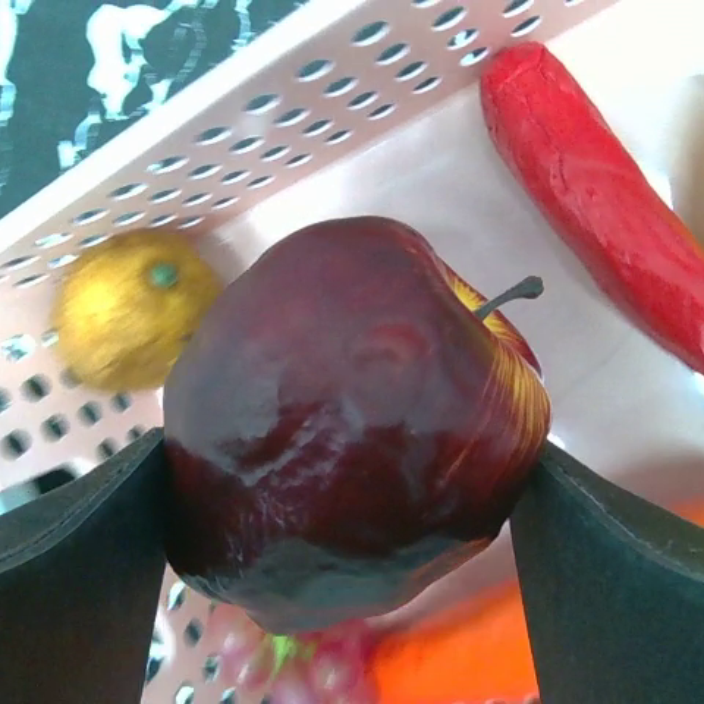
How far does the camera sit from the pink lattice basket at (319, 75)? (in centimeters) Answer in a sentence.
Looking through the camera, the pink lattice basket at (319, 75) is about 14.5 centimeters away.

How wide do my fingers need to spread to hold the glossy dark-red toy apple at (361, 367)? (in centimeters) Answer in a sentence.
For the glossy dark-red toy apple at (361, 367), the width is 8.0 centimeters.

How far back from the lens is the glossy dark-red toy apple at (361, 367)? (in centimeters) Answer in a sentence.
The camera is separated from the glossy dark-red toy apple at (361, 367) by 10.3 centimeters.

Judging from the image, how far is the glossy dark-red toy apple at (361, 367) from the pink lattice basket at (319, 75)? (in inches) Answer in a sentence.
The segment joining the glossy dark-red toy apple at (361, 367) and the pink lattice basket at (319, 75) has a length of 3.1 inches.

